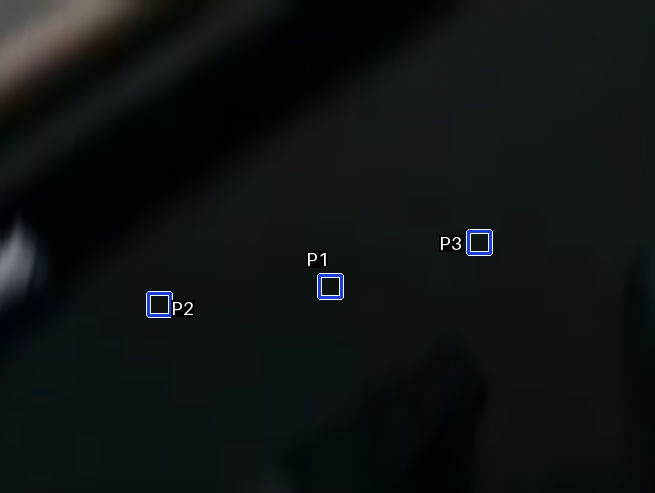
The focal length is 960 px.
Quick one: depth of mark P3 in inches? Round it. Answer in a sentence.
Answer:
That's 7 inches.
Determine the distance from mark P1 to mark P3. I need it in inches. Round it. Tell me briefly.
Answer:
About 1 inch.
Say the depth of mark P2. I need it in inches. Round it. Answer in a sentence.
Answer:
I'd estimate 7 inches.
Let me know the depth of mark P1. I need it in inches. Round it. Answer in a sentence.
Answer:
Its depth is about 7 inches.
